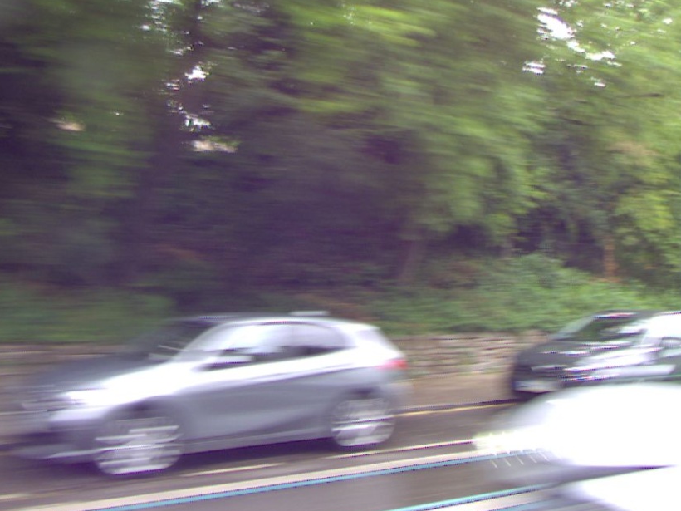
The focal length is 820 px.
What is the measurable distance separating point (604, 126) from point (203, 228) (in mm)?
8476

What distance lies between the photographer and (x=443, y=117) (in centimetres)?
1036

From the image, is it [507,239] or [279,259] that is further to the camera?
[507,239]

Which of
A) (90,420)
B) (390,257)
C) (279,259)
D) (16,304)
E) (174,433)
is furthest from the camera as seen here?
(390,257)

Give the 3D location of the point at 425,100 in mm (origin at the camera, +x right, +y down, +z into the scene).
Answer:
(1019, -1815, 10338)

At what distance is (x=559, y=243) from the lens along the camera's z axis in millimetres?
27039

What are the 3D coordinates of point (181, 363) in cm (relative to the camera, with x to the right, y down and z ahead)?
(-153, 99, 770)

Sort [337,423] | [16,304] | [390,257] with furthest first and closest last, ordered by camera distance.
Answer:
[390,257] > [16,304] > [337,423]

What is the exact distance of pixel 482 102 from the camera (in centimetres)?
1116

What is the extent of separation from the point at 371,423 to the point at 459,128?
3.65 m

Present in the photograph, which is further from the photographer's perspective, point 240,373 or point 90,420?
point 240,373

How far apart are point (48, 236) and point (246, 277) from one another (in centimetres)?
390

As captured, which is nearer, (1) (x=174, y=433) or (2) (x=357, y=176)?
(1) (x=174, y=433)

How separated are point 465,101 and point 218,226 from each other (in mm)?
8908

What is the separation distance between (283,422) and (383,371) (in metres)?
1.40

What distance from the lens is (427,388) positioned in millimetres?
13316

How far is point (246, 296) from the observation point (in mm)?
15303

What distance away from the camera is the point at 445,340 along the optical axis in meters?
17.0

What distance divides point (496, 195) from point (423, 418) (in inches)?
411

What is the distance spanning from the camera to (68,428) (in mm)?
7016

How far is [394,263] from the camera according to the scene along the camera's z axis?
61.7 feet

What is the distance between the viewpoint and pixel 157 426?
7341 millimetres

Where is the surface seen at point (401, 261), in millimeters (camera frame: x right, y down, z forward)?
(1328, 135, 18746)
